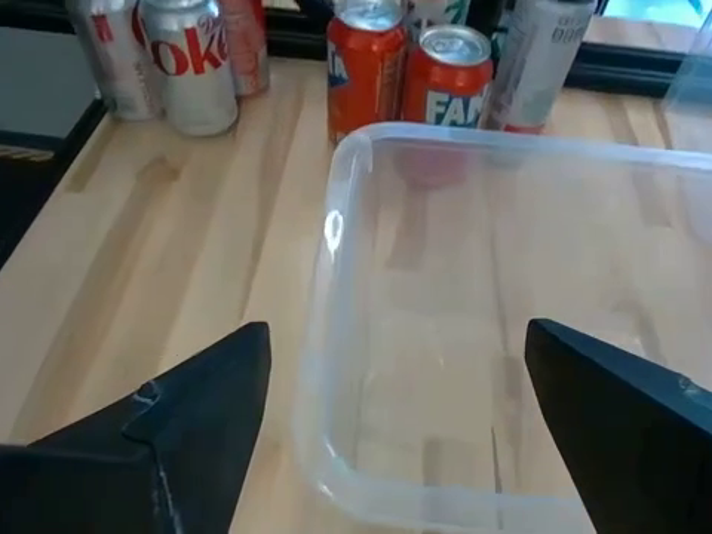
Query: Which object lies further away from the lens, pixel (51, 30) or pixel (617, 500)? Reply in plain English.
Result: Pixel (51, 30) is deeper.
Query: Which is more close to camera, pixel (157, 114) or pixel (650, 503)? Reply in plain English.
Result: Pixel (650, 503) is the nearer one.
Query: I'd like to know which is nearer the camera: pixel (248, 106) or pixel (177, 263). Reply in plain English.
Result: Pixel (177, 263) is the nearer one.
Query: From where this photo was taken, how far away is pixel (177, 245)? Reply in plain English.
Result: 0.385 m from the camera.
